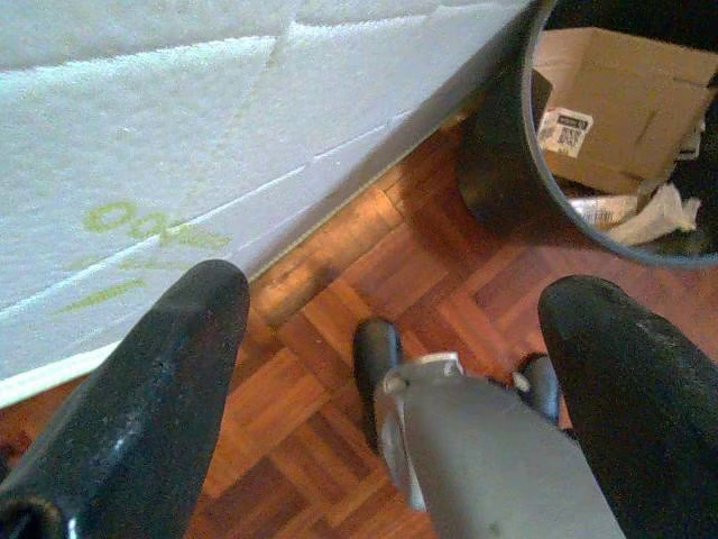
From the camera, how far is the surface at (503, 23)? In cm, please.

The depth is 33.5 cm.

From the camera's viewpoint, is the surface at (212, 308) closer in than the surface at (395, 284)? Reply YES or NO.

YES

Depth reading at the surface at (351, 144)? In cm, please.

31.4 cm.

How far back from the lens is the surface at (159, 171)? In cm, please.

I'd estimate 14.7 cm.

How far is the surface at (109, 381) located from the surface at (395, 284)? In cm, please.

approx 60.1 cm

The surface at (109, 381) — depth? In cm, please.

Close to 6.1 cm.

